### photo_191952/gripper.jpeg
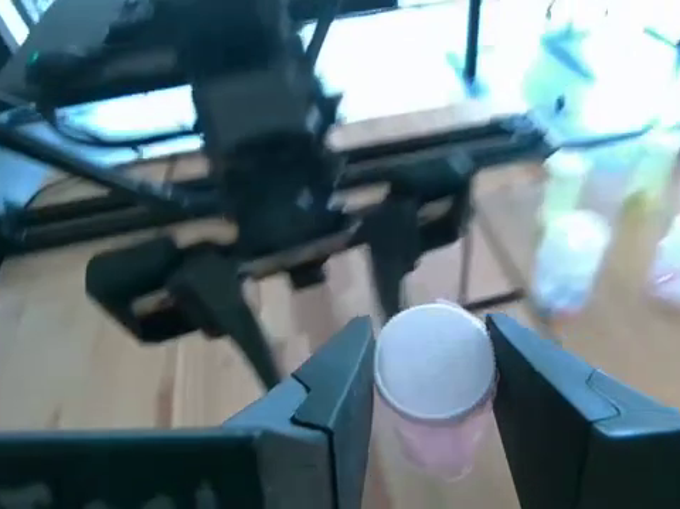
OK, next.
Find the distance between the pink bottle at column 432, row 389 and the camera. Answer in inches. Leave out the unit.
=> 3.5
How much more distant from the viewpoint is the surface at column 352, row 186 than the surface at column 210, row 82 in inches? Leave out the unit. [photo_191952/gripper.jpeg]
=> 16.7
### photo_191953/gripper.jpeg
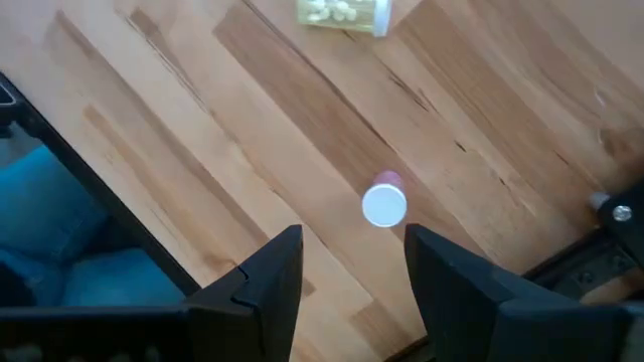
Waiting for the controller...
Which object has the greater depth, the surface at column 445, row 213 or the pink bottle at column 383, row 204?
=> surface at column 445, row 213
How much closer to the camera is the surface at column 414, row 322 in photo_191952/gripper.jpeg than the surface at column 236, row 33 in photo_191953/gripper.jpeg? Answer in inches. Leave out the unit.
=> 6.1
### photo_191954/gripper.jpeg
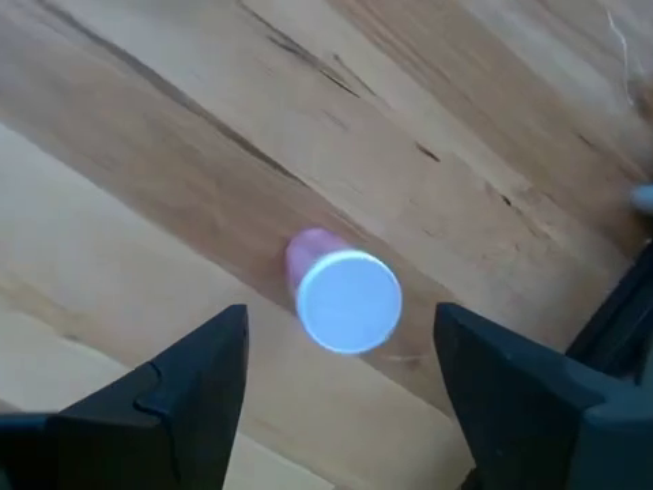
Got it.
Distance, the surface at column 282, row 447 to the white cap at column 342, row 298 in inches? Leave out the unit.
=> 4.1
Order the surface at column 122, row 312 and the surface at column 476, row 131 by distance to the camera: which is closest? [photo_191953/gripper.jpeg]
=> surface at column 122, row 312
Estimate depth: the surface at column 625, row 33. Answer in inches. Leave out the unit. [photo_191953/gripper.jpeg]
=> 8.0
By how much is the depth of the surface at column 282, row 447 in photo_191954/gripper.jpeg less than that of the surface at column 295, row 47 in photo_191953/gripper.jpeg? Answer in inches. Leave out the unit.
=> 2.5
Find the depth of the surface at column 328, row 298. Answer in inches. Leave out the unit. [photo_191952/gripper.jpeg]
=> 19.7
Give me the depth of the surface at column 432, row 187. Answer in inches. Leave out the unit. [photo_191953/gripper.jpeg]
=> 9.8
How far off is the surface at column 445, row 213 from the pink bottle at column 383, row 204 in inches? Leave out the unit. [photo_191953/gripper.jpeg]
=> 3.0
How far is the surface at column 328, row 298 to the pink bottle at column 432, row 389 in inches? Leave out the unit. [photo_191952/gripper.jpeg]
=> 16.3
